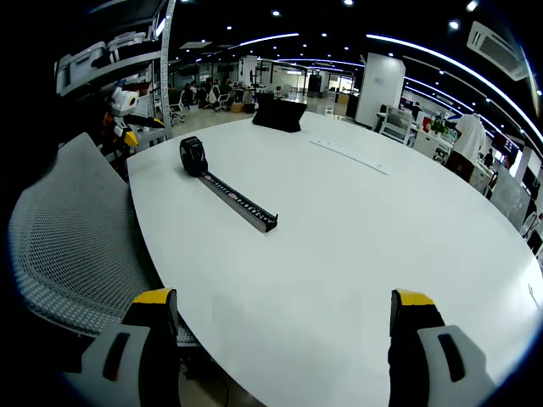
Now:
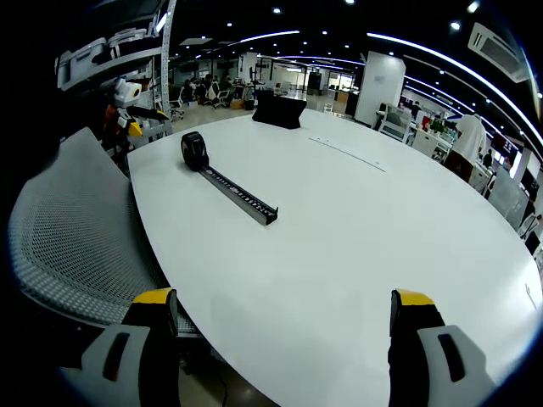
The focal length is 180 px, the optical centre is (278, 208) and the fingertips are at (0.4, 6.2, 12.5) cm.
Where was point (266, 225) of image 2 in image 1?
[265, 232]
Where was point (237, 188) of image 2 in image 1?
[236, 194]
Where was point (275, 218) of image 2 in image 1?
[274, 225]
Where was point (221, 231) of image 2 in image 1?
[220, 239]
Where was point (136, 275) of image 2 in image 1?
[133, 285]
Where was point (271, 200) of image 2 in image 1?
[271, 207]
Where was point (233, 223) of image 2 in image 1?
[232, 229]
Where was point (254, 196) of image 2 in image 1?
[253, 202]
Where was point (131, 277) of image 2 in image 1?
[128, 287]
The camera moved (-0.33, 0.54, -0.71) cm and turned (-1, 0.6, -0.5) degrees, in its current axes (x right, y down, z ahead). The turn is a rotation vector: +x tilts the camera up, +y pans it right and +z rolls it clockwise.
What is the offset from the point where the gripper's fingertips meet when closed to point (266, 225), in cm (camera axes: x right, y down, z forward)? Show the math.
Match in image 1: (265, 232)
Lens distortion: small
With the camera's turn undone = (265, 232) rotated by (1, -0.6, 0.5) degrees = (263, 229)
Disparity in y = 229 - 225 = 4 px, too small to triangulate
Depth ≈ 28.4 cm
Right of the camera = (x - centre x) × depth / focal length = (266 - 278) × 28.4 / 180 = -1.9 cm
Down from the camera = (y - centre y) × depth / focal length = (225 - 208) × 28.4 / 180 = 2.7 cm
From the fingertips = (right, down, depth) - fingertips = (-1.9, 2.7, 28.4) - (0.4, 6.2, 12.5) = (-2.3, -3.5, 15.9) cm
Between the fingers? no
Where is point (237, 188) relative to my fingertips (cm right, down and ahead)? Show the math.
Match in image 1: (236, 194)
Lens distortion: small
With the camera's turn undone = (236, 194) rotated by (1, -0.6, 0.5) degrees = (234, 190)
Disparity in x = 234 - 237 = -3 px, too small to triangulate
Depth ≈ 33.0 cm
Right of the camera = (x - centre x) × depth / focal length = (237 - 278) × 33.0 / 180 = -7.5 cm
Down from the camera = (y - centre y) × depth / focal length = (188 - 208) × 33.0 / 180 = -3.7 cm
From the fingertips = (right, down, depth) - fingertips = (-7.5, -3.7, 33.0) - (0.4, 6.2, 12.5) = (-7.9, -9.9, 20.5) cm
Between the fingers? no
